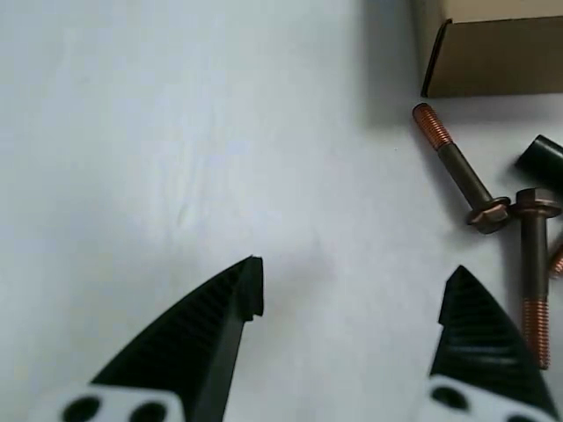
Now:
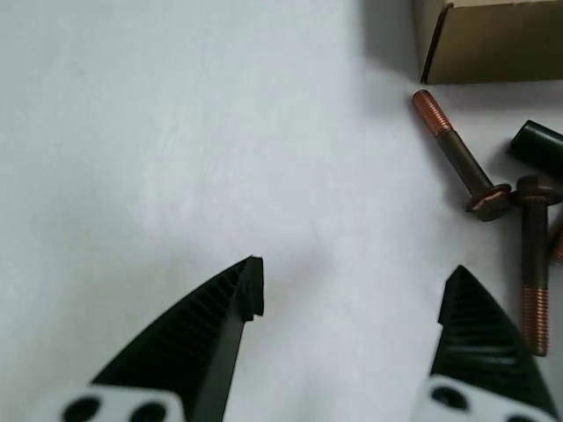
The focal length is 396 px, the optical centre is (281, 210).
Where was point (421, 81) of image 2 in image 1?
[422, 94]
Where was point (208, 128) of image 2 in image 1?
[212, 141]
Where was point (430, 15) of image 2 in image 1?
[430, 32]
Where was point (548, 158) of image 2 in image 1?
[547, 172]
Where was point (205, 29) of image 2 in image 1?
[210, 44]
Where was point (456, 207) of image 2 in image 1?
[457, 221]
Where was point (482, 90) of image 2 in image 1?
[482, 105]
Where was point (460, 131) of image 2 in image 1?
[460, 144]
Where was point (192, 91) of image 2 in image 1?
[196, 105]
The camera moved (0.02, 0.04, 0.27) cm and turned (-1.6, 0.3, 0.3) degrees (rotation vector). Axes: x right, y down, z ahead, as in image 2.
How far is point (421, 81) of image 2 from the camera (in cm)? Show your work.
Match in image 1: (422, 94)
Lens distortion: small
Corrected for the turn = (422, 94) rotated by (1.6, -0.3, -0.3) degrees = (420, 81)
Shift in x = 420 − 421 = -1 px, too small to triangulate
Estimated depth ≈ 21.8 cm
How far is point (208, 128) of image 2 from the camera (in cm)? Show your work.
Match in image 1: (212, 141)
Lens distortion: small
Corrected for the turn = (212, 141) rotated by (1.6, -0.3, -0.3) degrees = (209, 130)
Shift in y = 130 − 128 = 2 px, too small to triangulate
Estimated depth ≈ 22.7 cm
